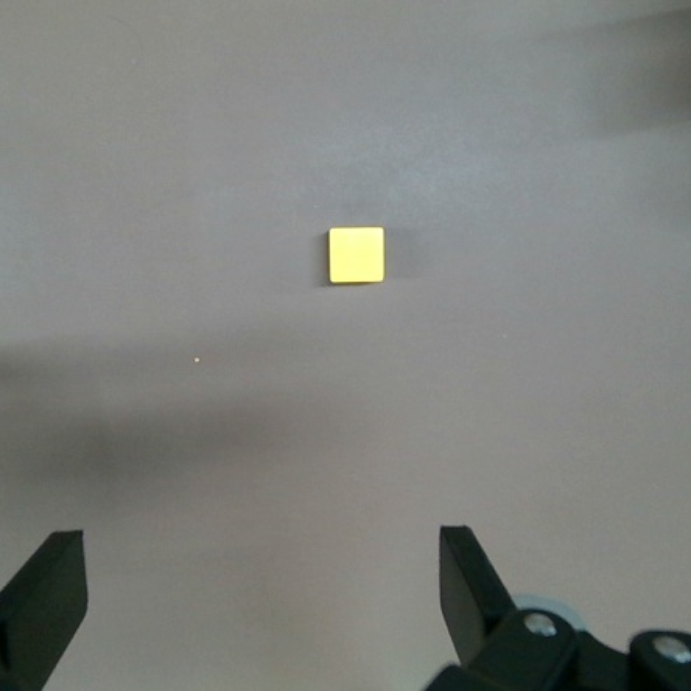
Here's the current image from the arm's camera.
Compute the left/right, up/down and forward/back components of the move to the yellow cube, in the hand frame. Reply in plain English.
For the jaws to reach the yellow cube, they need to travel 63 mm to the right, 81 mm up and 405 mm forward.

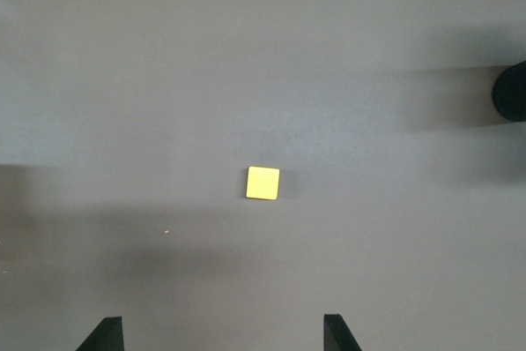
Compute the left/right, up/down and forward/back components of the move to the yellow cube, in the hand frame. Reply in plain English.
For the jaws to reach the yellow cube, they need to travel 42 mm to the right, 31 mm up and 397 mm forward.

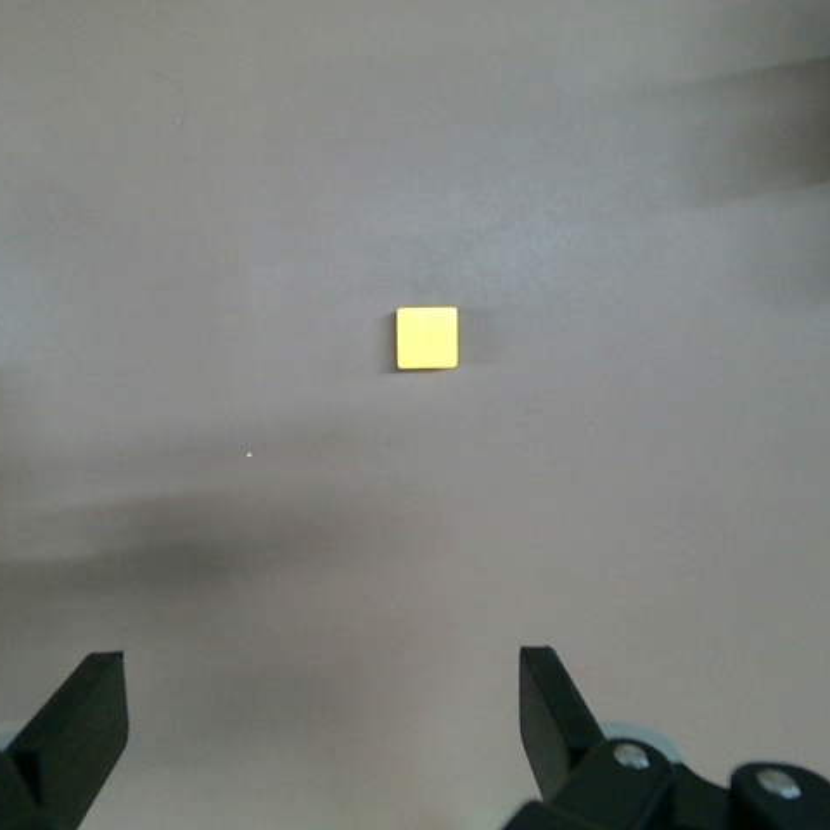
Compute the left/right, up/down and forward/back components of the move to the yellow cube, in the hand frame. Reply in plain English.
For the jaws to reach the yellow cube, they need to travel 63 mm to the right, 87 mm up and 403 mm forward.

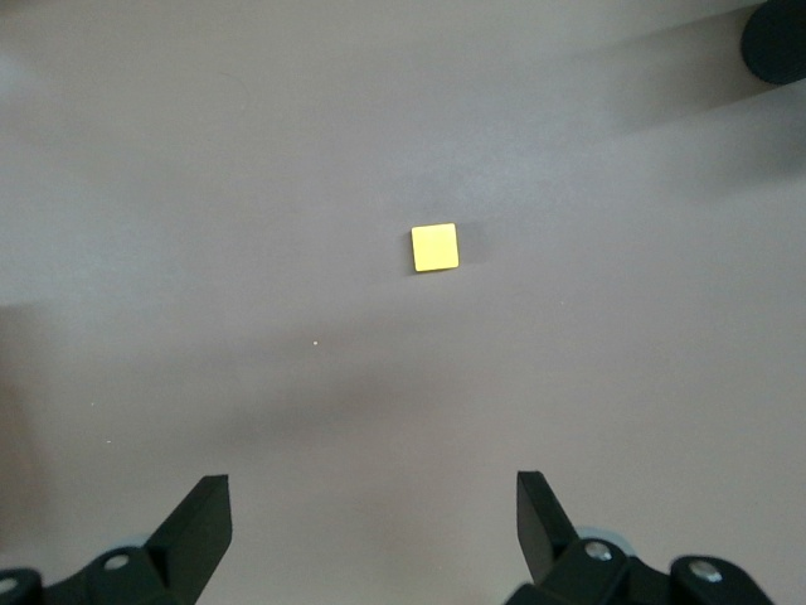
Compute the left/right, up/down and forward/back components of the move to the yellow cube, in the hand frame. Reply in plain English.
For the jaws to reach the yellow cube, they need to travel 45 mm to the right, 87 mm up and 405 mm forward.

